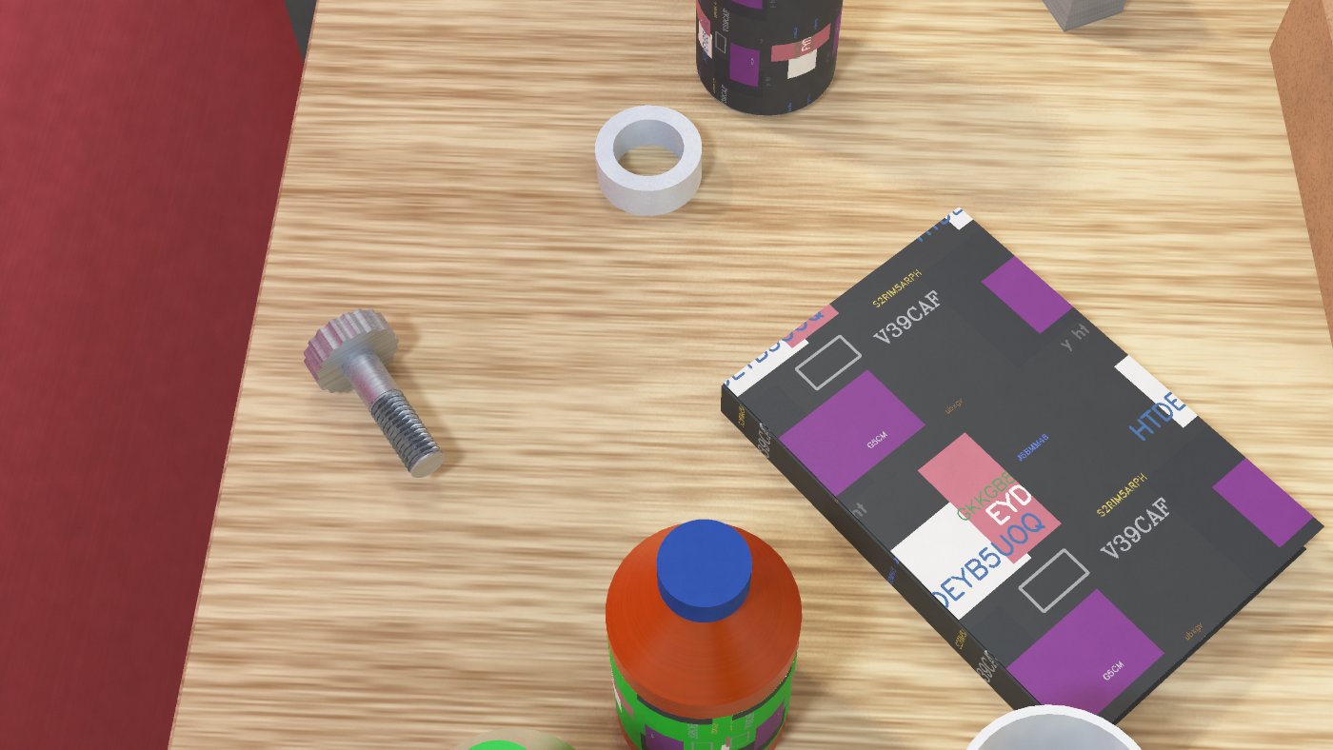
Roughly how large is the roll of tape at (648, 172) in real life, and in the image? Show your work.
True size ≈ 5.2 cm
Edges: (648, 106), (648, 215)
Size in pixels = 215 - 106 = 109 px
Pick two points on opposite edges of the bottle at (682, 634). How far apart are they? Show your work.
True size ≈ 6.4 cm
Edges: (606, 634), (799, 634)
Size in pixels = 799 - 606 = 193 px
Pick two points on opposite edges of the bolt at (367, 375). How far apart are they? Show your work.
True size ≈ 7.6 cm
Edges: (330, 321), (433, 471)
Size in pixels = √((433 - 330)² + (471 - 321)²) = 182 px
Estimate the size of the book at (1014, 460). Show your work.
True size ≈ 20.1 cm
Edges: (848, 290), (1198, 648)
Size in pixels = √((1198 - 848)² + (648 - 290)²) = 501 px
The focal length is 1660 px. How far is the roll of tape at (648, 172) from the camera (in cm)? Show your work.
Distance = focal length · true size / size in pixels = 1660 · 5.2 / 109 = 79.2 cm
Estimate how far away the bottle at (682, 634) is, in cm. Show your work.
Distance = focal length · true size / size in pixels = 1660 · 6.4 / 193 = 55.0 cm
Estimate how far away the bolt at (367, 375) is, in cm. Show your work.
Distance = focal length · true size / size in pixels = 1660 · 7.6 / 182 = 69.3 cm
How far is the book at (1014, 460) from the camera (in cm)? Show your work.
Distance = focal length · true size / size in pixels = 1660 · 20.1 / 501 = 66.6 cm
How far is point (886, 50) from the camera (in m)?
0.796
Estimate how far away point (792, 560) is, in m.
0.666
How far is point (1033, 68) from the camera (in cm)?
79.0
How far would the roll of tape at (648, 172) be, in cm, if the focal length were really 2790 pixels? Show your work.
Distance = focal length · true size / size in pixels = 2790 · 5.2 / 109 = 133.1 cm
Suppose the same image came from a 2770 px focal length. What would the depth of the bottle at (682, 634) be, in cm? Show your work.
Distance = focal length · true size / size in pixels = 2770 · 6.4 / 193 = 91.9 cm
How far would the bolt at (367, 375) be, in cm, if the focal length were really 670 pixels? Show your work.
Distance = focal length · true size / size in pixels = 670 · 7.6 / 182 = 28.0 cm
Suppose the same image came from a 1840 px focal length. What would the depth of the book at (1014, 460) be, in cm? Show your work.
Distance = focal length · true size / size in pixels = 1840 · 20.1 / 501 = 73.8 cm
